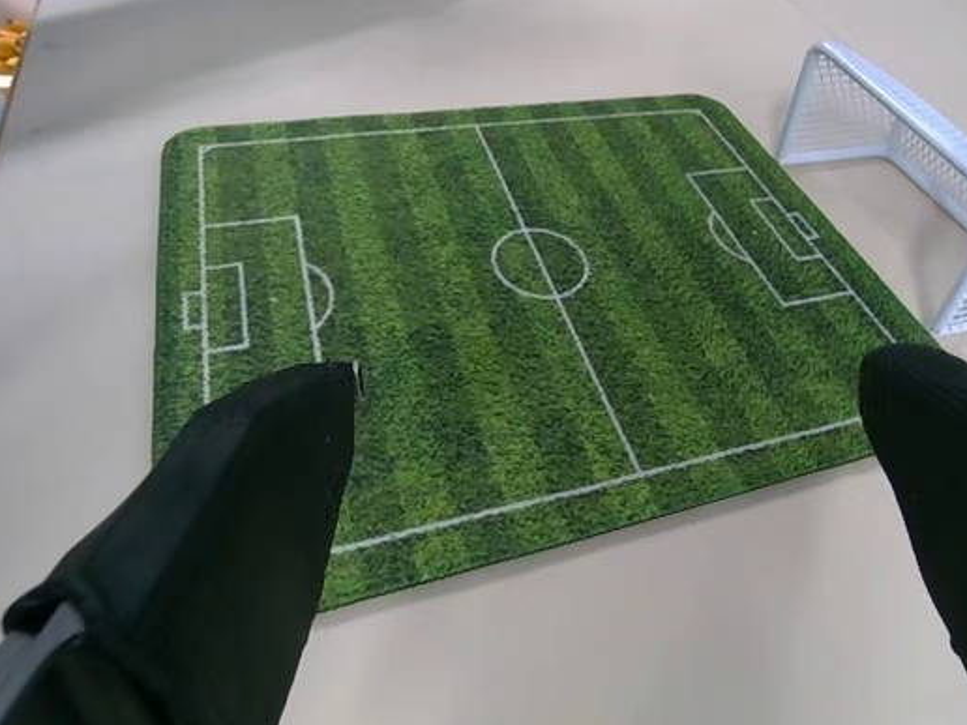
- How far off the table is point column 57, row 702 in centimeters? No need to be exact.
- About 11 centimeters
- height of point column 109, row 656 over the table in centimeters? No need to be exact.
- About 11 centimeters
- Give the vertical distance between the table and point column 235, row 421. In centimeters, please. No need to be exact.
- About 10 centimeters
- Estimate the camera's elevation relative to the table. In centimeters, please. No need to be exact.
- About 17 centimeters
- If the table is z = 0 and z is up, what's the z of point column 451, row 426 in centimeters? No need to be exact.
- About 0 centimeters
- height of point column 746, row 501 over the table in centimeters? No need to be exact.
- About 0 centimeters
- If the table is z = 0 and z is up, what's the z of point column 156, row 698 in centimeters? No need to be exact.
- About 10 centimeters
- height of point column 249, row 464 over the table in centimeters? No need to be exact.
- About 10 centimeters
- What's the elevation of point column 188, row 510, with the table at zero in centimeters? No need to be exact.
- About 11 centimeters
